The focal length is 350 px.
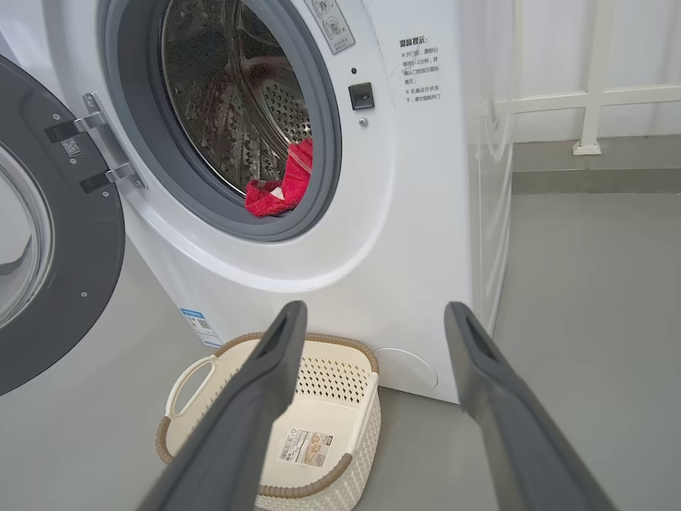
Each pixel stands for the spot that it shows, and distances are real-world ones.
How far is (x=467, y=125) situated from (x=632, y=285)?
572 mm

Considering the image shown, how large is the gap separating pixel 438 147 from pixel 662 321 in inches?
21.56

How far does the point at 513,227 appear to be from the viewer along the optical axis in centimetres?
84.6

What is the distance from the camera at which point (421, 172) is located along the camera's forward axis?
31.3 cm

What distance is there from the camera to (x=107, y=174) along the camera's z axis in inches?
19.96

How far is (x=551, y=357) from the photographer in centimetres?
54.1

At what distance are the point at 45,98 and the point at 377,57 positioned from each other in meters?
0.42

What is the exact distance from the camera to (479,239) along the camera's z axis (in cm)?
36.4

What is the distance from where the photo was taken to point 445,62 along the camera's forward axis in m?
0.25

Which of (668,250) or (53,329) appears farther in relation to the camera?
(668,250)

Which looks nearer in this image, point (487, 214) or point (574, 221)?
point (487, 214)

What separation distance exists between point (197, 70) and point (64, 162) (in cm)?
24.4

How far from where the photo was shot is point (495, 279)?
544 mm

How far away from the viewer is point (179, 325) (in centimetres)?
87.8

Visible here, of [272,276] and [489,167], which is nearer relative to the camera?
[489,167]

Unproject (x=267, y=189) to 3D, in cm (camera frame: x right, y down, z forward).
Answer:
(-11.4, -10.3, 55.4)

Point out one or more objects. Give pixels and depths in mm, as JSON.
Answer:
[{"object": "door", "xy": [91, 234], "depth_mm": 505}, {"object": "white railing", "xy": [591, 91], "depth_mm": 839}]

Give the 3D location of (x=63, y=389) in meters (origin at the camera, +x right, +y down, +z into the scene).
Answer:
(-0.616, 0.298, 0.796)
